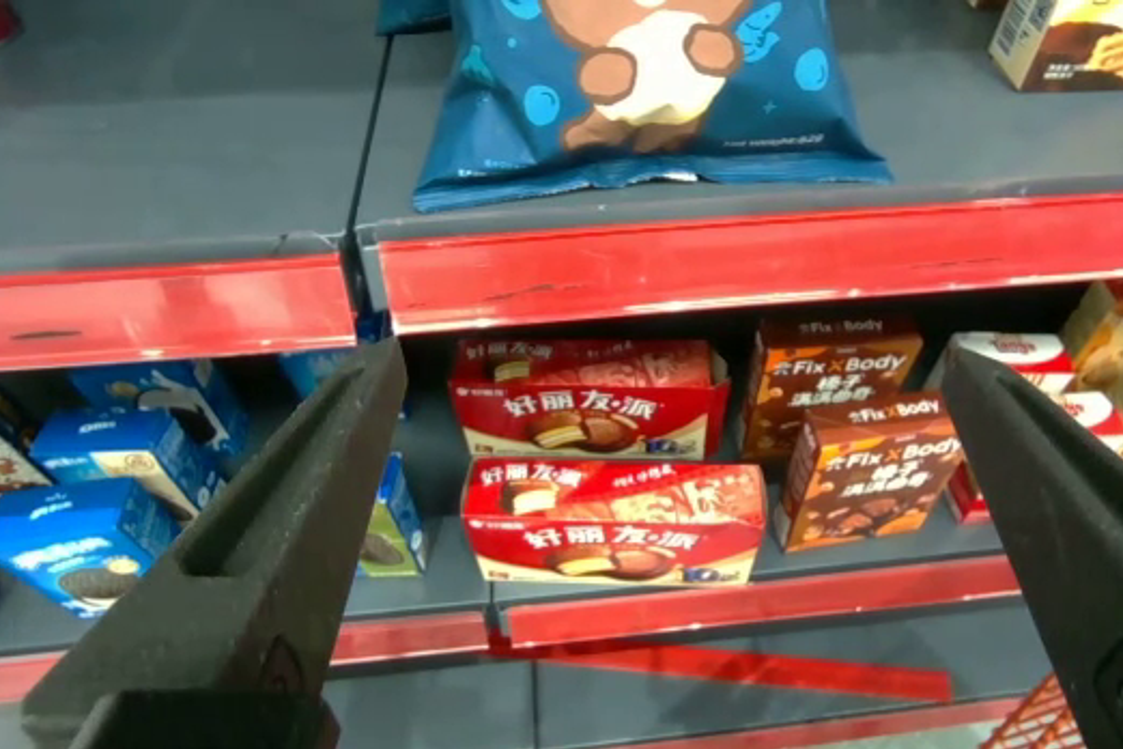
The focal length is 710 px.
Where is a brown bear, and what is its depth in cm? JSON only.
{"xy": [659, 46], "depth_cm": 27.5}
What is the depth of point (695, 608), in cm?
75.7
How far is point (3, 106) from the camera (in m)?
0.36
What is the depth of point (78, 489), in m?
0.58
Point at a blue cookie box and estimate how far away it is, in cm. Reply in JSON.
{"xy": [65, 528], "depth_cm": 55.5}
